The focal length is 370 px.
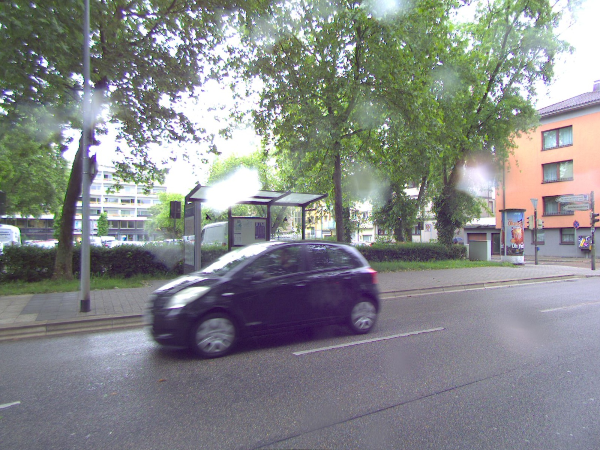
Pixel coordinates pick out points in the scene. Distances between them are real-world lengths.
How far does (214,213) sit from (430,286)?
58718mm

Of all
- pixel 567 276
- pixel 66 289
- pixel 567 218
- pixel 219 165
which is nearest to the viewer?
pixel 66 289

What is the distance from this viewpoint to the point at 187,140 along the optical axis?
558 inches

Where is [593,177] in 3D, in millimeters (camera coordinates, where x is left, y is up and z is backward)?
(-23280, 3615, -29244)

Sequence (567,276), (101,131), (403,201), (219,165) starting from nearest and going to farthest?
(567,276), (101,131), (403,201), (219,165)

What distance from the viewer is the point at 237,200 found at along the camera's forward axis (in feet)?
43.0

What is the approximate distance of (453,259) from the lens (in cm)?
1851

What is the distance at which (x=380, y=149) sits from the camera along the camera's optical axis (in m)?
18.0

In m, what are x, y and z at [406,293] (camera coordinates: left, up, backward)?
(-2.99, -1.85, -10.38)

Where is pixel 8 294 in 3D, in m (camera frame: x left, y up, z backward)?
(6.57, -1.50, -8.31)

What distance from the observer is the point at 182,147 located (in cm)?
1382

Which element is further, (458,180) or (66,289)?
(458,180)

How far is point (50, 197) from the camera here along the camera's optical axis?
51.3 m

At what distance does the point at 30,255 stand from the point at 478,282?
558 inches

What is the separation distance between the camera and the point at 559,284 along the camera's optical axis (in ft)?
39.4

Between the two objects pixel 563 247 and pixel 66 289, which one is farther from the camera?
pixel 563 247

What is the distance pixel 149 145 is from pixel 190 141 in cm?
386

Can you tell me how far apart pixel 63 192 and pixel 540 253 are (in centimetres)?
3523

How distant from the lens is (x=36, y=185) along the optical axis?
166 ft

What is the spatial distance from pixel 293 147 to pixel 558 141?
3021 cm

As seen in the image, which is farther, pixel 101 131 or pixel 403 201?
pixel 403 201

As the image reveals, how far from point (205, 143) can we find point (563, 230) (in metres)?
31.8

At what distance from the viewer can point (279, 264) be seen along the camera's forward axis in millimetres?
5731
